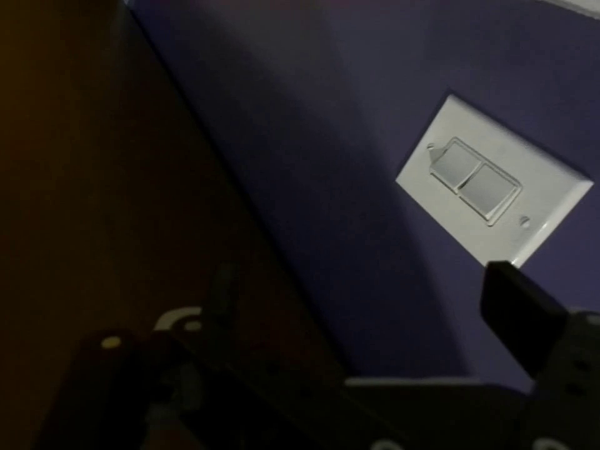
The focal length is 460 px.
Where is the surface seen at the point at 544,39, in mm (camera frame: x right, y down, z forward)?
(153, -117, 300)

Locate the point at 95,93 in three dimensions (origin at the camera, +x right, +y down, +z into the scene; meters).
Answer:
(-0.277, -0.178, 0.606)

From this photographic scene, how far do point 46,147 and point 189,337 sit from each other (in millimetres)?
424

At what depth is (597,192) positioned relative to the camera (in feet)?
0.878

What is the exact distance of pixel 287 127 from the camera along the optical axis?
1.700 ft

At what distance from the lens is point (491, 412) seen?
90mm

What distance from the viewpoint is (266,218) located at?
540 mm

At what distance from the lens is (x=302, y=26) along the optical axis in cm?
51.1

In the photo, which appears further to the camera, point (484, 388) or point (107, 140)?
point (107, 140)

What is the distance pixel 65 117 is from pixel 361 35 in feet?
1.121

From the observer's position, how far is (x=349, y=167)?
0.431 metres

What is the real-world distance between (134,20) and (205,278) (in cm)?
84.1

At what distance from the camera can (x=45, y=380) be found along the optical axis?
263 mm

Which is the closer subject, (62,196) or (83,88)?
(62,196)

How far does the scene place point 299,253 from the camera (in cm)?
48.4

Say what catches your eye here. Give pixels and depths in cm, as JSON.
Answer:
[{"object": "white light switch", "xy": [485, 182], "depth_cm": 31.6}, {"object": "purple wall", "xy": [358, 188], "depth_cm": 42.0}, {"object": "dark-brown wooden cabinet", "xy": [25, 188], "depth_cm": 38.5}]

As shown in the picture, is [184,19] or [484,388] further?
[184,19]

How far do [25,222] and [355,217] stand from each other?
27.6cm
